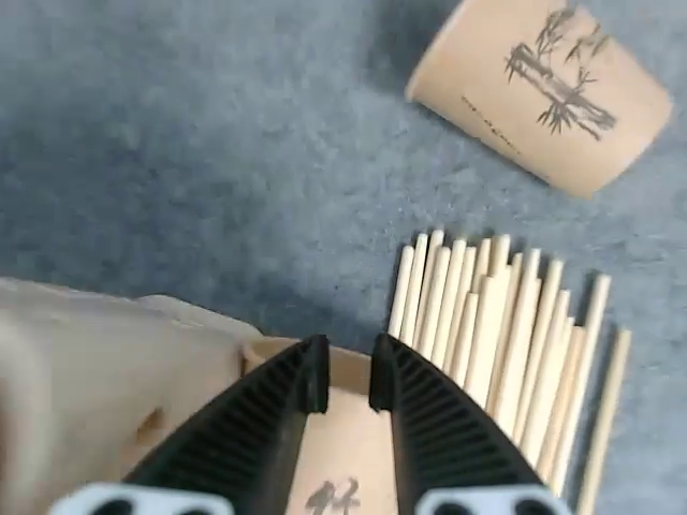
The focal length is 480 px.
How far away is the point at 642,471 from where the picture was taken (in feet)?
0.68

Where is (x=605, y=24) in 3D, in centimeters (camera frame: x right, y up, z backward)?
(12.5, 11.7, -24.2)

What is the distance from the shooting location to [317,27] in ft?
0.81

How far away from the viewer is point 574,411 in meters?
0.21

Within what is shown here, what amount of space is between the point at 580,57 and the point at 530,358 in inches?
4.91

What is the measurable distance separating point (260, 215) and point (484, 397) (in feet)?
0.43

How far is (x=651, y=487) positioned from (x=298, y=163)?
213 millimetres

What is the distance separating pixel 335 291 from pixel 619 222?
0.14 meters

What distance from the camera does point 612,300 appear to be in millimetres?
221

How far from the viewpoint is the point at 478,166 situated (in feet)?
0.76

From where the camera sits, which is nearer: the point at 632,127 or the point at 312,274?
the point at 632,127

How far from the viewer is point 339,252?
227 mm

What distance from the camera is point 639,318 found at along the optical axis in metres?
0.22

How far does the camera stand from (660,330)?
21.8cm

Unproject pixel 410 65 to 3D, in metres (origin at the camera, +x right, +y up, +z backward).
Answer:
(0.027, 0.096, -0.242)

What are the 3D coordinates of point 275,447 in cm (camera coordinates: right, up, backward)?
(-1.5, -3.5, -9.0)

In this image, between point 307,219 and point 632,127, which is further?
point 307,219

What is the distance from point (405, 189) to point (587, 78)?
88 mm

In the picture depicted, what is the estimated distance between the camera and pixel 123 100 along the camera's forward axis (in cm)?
24.2

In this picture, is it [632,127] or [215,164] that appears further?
[215,164]

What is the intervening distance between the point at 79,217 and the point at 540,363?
22.5 cm
